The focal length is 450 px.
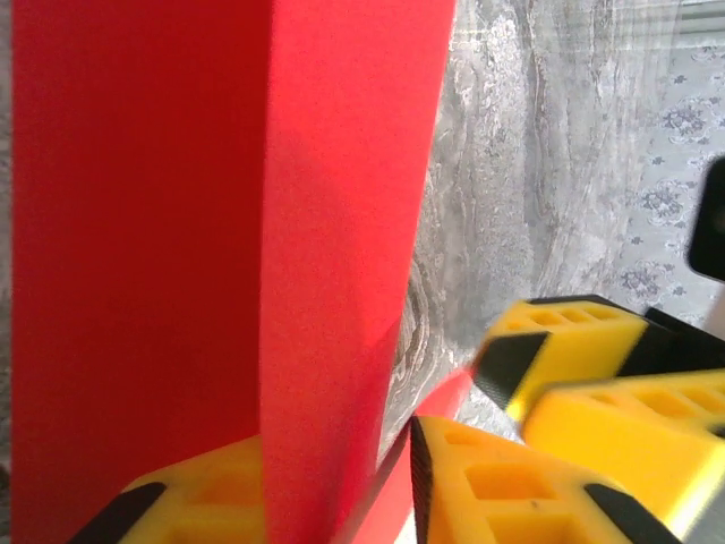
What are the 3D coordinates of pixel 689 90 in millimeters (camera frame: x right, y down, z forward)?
(436, -248, 596)

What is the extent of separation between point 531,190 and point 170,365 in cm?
19.0

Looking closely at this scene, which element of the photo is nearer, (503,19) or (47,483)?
(47,483)

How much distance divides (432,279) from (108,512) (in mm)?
112

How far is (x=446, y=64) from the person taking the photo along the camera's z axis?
0.410 ft

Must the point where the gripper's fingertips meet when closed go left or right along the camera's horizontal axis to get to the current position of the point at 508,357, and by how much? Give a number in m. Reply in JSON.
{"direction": "right", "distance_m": 0.041}

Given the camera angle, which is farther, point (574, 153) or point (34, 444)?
point (574, 153)

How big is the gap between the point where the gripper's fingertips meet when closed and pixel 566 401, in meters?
0.047

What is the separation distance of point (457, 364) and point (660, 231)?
0.553 m

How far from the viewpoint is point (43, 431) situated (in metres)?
0.061

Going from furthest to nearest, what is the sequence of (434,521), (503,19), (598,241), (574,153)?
(598,241), (574,153), (503,19), (434,521)

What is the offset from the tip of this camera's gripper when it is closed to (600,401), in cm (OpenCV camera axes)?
(5.4, -0.4, 1.2)

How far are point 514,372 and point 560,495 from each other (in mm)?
79

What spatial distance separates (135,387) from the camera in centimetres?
7.1

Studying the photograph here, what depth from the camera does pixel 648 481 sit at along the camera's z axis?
9.7 centimetres

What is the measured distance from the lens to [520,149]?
0.626 feet

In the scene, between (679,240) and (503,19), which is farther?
(679,240)

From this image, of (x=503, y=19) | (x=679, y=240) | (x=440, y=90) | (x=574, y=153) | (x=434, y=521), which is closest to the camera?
(x=434, y=521)

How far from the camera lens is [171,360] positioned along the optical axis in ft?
0.242

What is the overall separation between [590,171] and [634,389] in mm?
251

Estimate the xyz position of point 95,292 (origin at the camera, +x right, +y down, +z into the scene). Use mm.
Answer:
(-39, 3, 64)

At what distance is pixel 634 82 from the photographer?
1.276 ft

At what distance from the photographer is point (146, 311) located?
69mm

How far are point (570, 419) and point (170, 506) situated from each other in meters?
0.087

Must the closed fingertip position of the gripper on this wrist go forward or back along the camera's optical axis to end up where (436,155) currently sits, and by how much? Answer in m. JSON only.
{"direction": "forward", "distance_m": 0.040}

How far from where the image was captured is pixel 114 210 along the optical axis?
0.205ft

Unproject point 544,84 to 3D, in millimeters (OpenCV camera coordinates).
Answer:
(78, -84, 196)
